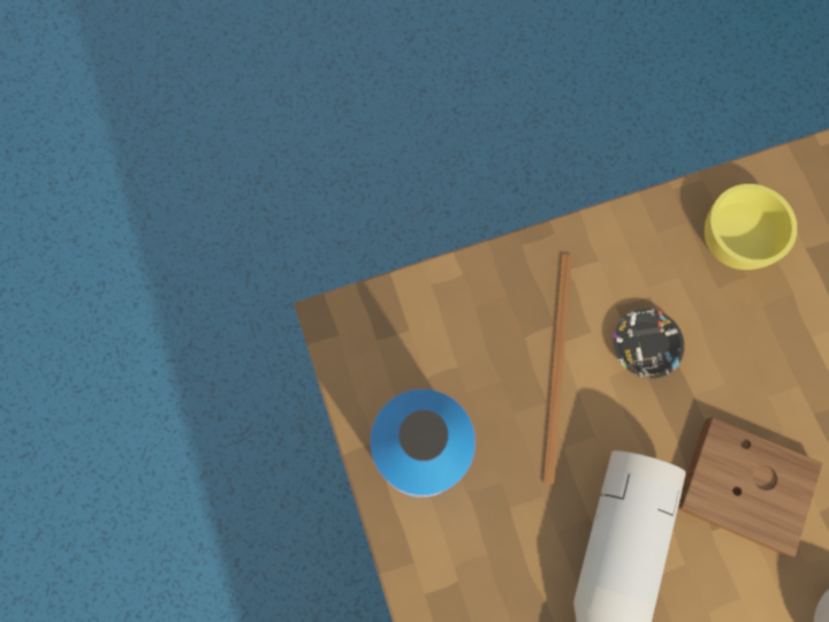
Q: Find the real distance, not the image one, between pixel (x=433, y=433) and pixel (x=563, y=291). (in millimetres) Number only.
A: 223
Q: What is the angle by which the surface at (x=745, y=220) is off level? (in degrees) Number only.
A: 0
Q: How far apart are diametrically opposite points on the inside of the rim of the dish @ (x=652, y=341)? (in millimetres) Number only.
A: 51
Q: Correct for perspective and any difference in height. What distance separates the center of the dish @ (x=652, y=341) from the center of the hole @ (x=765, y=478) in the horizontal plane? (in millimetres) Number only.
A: 131
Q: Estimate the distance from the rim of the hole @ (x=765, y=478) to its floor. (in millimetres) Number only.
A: 4
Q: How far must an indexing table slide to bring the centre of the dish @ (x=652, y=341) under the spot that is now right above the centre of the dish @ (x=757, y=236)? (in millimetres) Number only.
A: 129
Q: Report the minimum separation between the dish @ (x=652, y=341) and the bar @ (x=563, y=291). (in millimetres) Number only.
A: 37
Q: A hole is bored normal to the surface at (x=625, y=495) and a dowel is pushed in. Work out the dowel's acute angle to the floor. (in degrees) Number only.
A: 55
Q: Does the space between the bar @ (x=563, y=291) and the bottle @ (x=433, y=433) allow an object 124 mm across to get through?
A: No
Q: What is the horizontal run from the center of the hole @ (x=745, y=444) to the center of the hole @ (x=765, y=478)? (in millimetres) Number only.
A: 28
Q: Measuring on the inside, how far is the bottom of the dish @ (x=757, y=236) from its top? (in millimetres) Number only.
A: 23
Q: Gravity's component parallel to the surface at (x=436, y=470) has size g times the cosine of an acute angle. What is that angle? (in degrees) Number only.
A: 36
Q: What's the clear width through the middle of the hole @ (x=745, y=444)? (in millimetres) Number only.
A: 8
